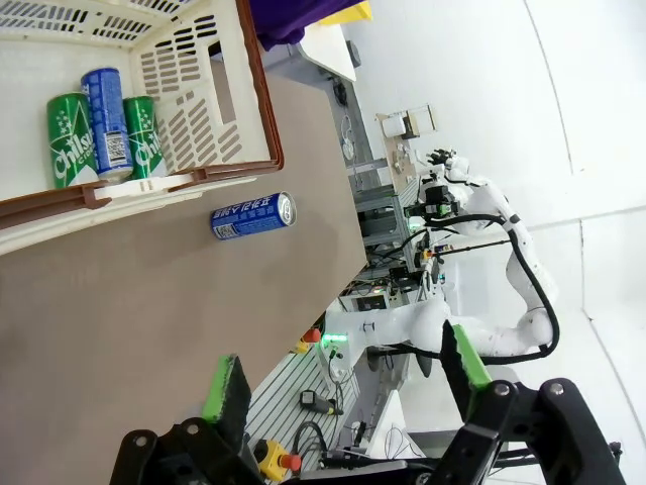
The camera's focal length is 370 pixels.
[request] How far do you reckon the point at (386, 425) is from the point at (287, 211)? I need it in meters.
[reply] Roughly 1.1 m
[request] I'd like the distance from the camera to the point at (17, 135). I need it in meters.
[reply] Roughly 0.3 m
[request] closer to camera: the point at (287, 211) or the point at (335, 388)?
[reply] The point at (287, 211)
